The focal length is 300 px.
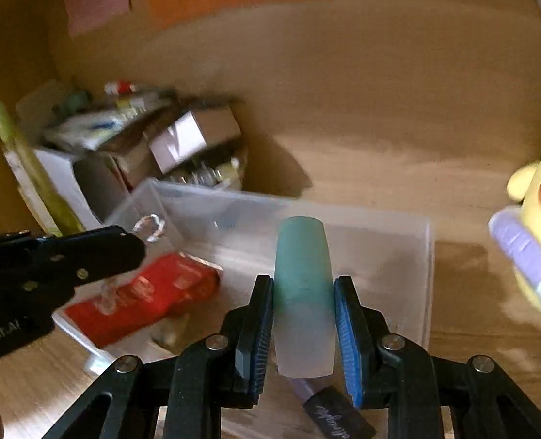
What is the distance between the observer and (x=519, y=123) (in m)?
0.197

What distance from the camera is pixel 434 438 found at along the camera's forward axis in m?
0.041

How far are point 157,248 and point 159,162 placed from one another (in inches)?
3.58

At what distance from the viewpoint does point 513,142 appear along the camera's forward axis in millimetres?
212

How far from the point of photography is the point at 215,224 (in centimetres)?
27.7

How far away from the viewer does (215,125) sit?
0.290m

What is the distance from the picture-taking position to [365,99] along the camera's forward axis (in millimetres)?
255

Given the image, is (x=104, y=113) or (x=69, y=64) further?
(x=69, y=64)

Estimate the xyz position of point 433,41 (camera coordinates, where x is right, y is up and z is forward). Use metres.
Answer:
(0.133, 0.151, 0.191)

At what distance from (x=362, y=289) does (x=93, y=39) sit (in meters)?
0.460

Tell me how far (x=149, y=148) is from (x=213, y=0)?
0.171 meters

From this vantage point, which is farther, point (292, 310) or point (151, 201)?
point (151, 201)

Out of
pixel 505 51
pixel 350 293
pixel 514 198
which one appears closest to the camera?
pixel 350 293

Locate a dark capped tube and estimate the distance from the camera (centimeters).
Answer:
(339,421), 14.0 centimeters

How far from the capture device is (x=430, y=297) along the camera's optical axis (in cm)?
14.3

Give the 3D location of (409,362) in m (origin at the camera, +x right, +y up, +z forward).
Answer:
(0.036, -0.039, 0.067)

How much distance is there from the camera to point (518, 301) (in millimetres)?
186

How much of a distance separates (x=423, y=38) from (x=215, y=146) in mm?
227

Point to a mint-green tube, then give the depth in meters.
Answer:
[304, 274], 0.119 meters
